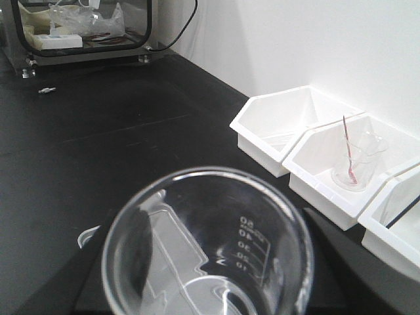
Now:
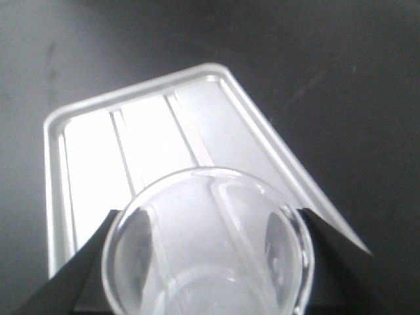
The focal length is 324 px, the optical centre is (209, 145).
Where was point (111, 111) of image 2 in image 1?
hidden
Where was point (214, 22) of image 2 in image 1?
[153, 173]
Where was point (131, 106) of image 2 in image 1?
hidden
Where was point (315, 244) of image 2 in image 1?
on the gripper
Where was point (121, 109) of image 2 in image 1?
hidden
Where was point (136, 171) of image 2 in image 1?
hidden
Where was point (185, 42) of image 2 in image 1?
[139, 185]
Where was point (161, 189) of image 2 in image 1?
moved
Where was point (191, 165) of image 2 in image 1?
hidden
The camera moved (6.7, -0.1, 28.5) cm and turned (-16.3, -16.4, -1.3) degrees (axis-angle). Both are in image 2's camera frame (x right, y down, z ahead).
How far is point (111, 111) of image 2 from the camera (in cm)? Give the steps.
Same point in image 1: hidden, so can't triangulate
Depth ≈ 24.0 cm
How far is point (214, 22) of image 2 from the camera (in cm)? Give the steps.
Same point in image 1: (153, 173)
Lens distortion: small
Corrected for the turn = (153, 173) rotated by (16.3, 16.4, 1.3) degrees = (247, 79)
Parallax in y = 79 - 22 = 57 px
Pixels from centre = 79 - 145 = -66 px
Depth = (focal length × move down - pixels from centre × move ahead) / parallax = (324 × (-0.1) - (-66) × 28.5) / 57 = (-32.4 - (-1881)) / 57 = 1848.6 / 57 = 32.4 cm
